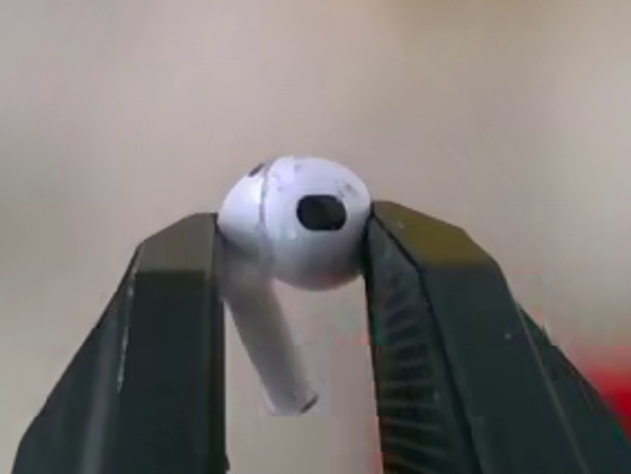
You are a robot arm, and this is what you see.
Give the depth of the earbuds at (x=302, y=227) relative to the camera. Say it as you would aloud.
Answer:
ten centimetres
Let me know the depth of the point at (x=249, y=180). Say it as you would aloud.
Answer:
ten centimetres
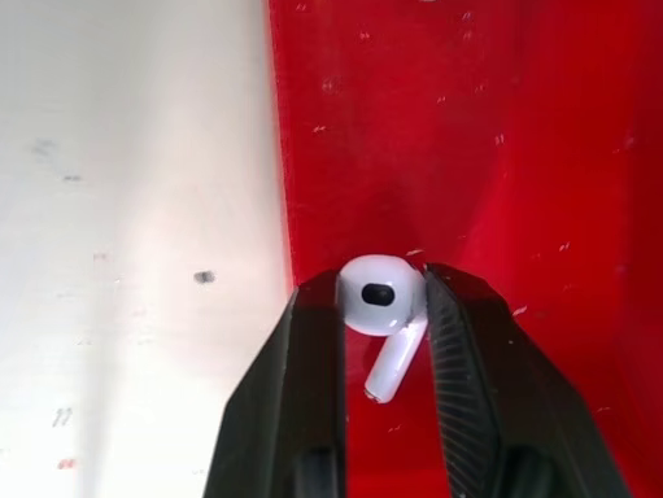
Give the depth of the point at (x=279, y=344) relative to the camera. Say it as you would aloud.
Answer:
seven centimetres
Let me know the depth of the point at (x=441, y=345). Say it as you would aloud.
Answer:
nine centimetres
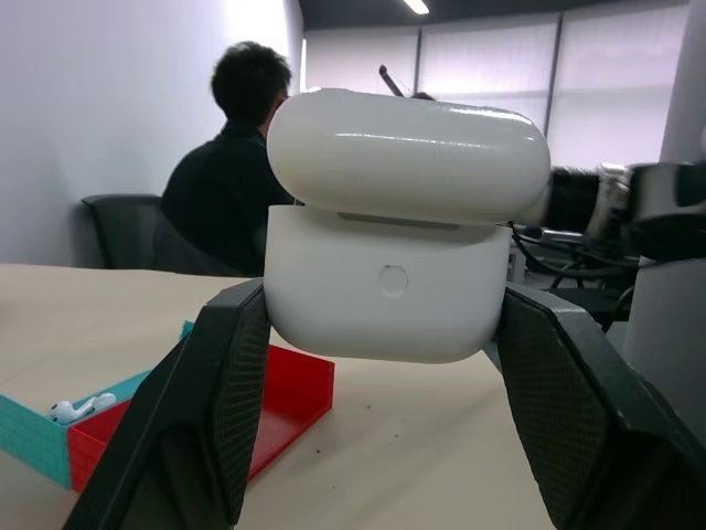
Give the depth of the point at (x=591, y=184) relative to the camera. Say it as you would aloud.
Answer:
thirty-five centimetres
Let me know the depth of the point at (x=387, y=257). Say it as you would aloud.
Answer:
nine centimetres
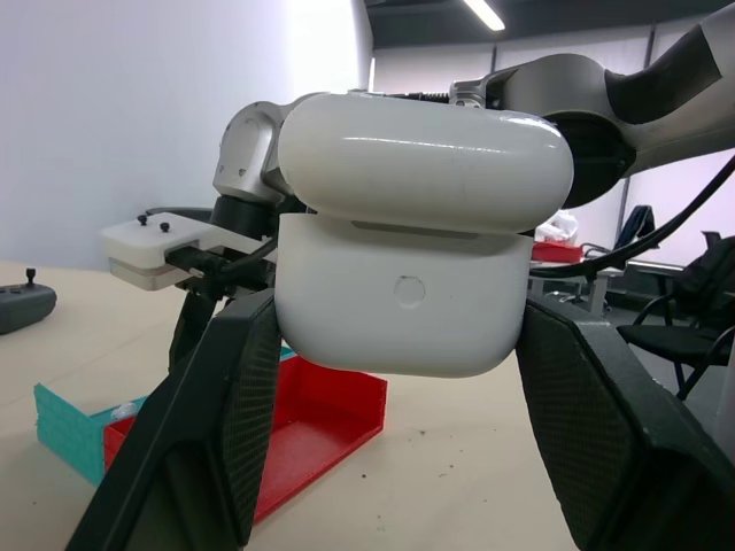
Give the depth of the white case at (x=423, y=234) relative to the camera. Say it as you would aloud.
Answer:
nine centimetres
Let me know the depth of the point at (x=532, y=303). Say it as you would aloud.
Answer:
nine centimetres
